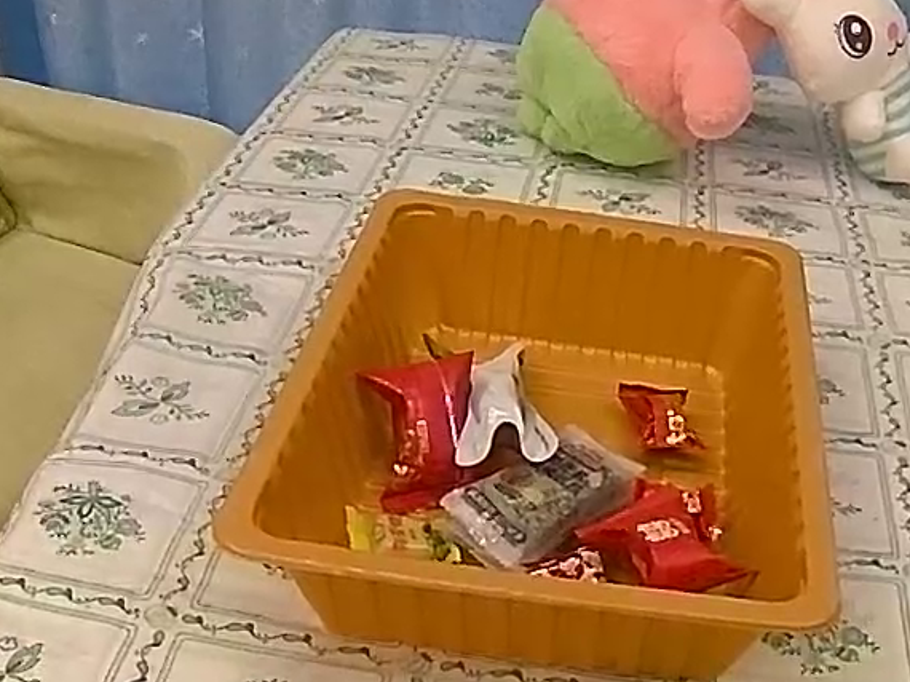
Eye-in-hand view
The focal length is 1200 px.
Pulled directly away from the camera, would the white bunny plush seen at (850, 45) lead the way ahead of the small red candy seen at (425, 398)?
Answer: Yes
Supposing the image were spun a quarter turn twice, would the white bunny plush seen at (850, 45) lie to the right or left of the pink-green plush seen at (637, 51)?
Answer: Left
Where should a robot be, left or right of the white bunny plush seen at (850, 45), to push it away from the side edge of the picture it's nearest?
Answer: Right
To find the small red candy seen at (425, 398) in the image after spotting the pink-green plush seen at (637, 51), should I look left or right?
Answer: Left
